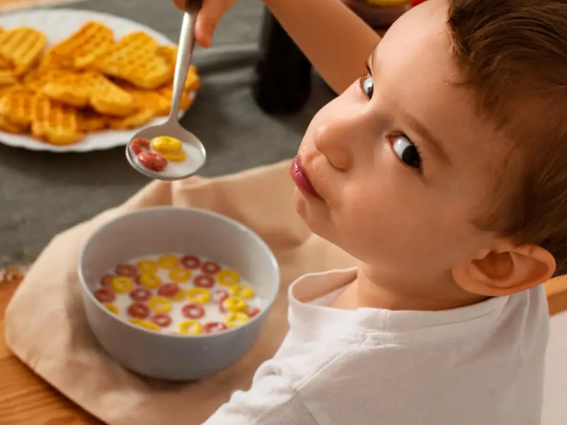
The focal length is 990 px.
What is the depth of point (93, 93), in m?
1.11
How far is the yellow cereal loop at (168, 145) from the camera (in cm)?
97.4
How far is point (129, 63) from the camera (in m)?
1.17
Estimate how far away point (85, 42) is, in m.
1.18
